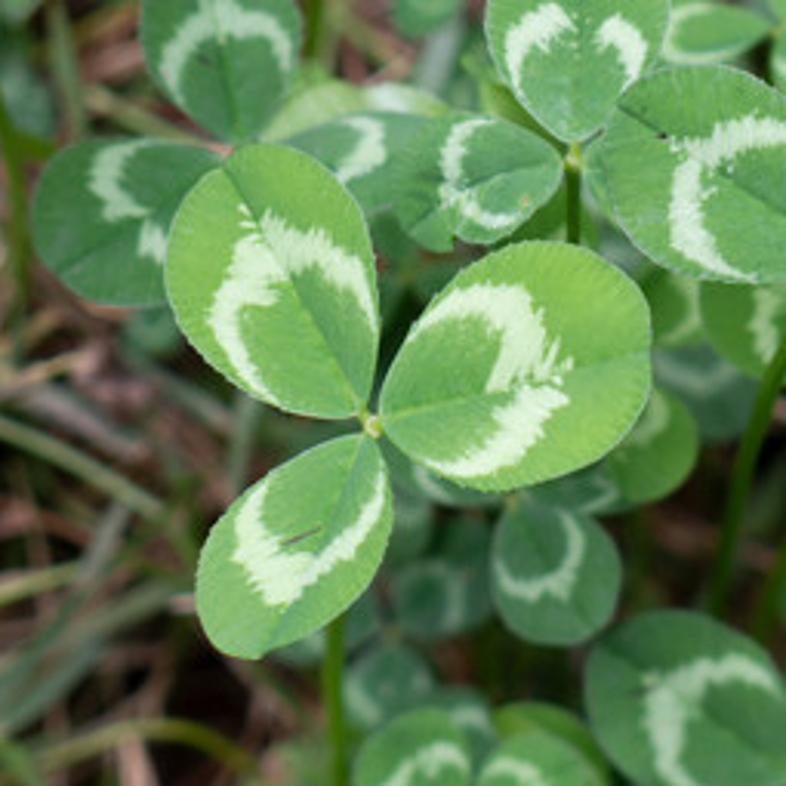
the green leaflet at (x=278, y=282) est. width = 1.5 cm
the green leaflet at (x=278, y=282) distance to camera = 16.5 cm
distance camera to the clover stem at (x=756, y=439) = 18.5 cm
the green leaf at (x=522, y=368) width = 1.6 cm
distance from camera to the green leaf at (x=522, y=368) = 16.1 cm
